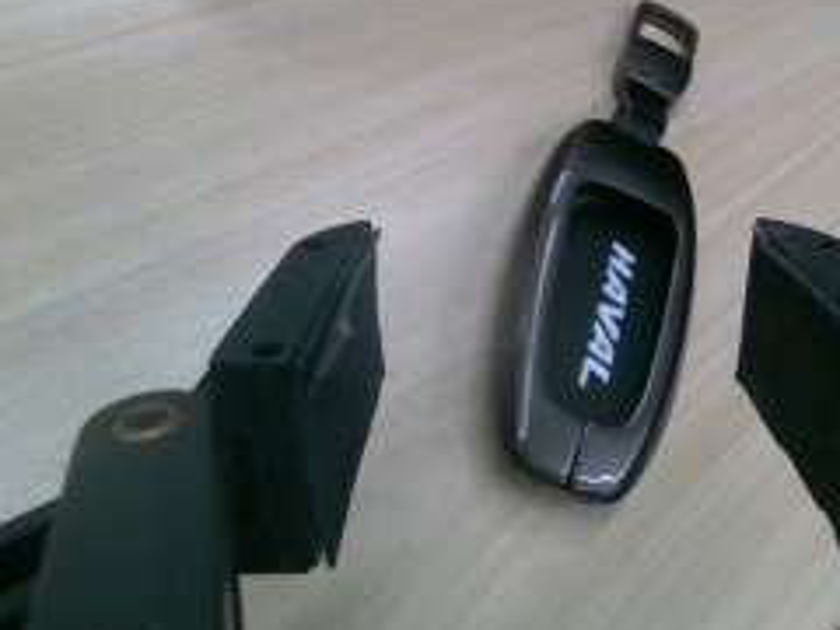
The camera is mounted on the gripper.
- Width across the small black fob at (596, 306), please. Measure in inches. Reply in plain English.
- 1.5 inches
- distance camera the small black fob at (596, 306)
Measure in inches. Reply in plain English.
- The small black fob at (596, 306) sits about 6.3 inches away.
